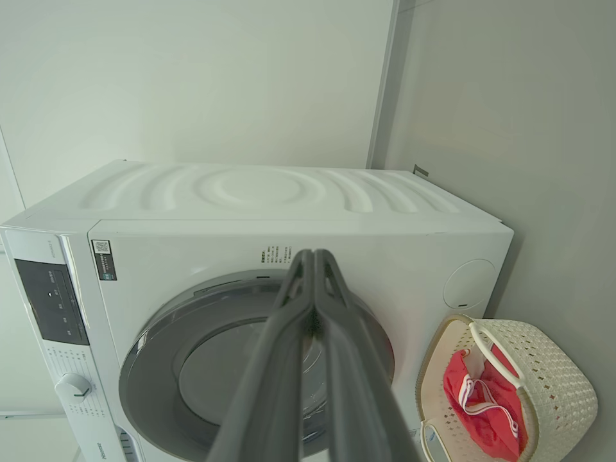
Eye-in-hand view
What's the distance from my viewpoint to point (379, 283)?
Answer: approximately 42.1 cm
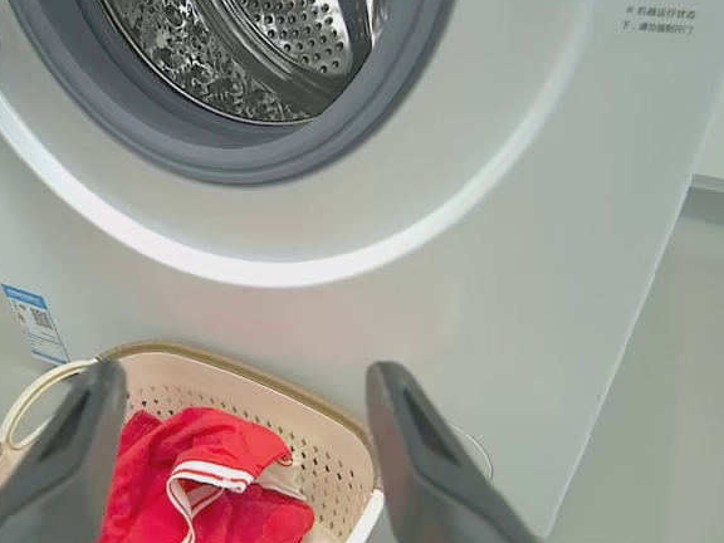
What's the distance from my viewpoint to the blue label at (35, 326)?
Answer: approximately 58.9 cm
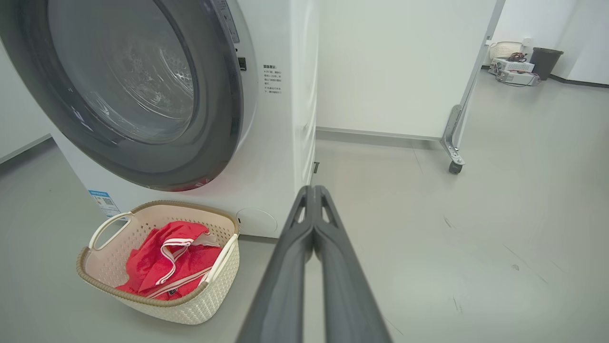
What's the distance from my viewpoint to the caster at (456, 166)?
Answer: approximately 86.2 cm
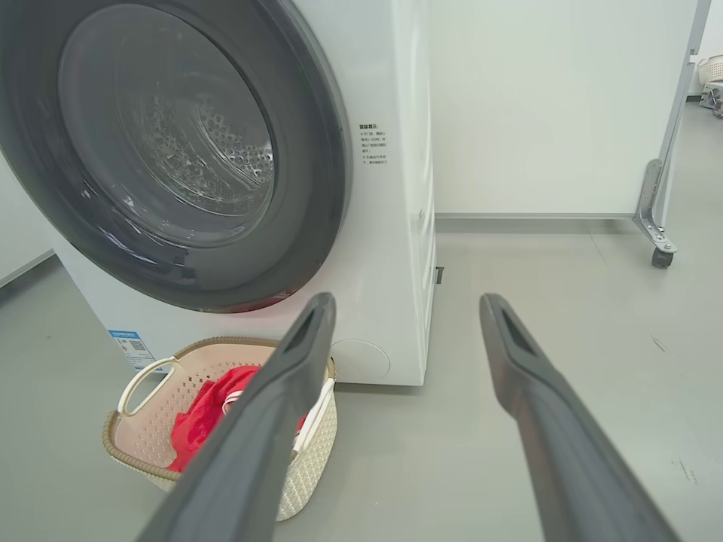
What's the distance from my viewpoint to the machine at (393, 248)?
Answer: approximately 45.2 cm
